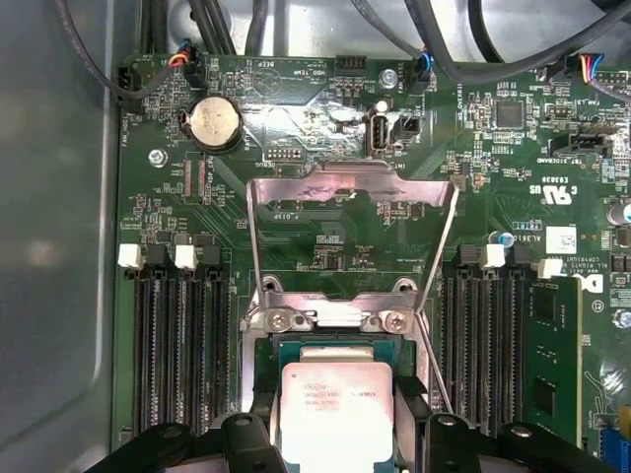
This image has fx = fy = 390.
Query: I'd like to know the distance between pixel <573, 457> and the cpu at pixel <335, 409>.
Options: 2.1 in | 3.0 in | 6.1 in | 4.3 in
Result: 3.0 in
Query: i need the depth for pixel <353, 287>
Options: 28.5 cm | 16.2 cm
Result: 16.2 cm
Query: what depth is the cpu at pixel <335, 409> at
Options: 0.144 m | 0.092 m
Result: 0.144 m
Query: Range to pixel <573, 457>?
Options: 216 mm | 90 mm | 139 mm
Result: 90 mm
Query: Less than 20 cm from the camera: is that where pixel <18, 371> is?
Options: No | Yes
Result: Yes
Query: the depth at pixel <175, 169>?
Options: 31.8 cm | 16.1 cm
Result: 16.1 cm
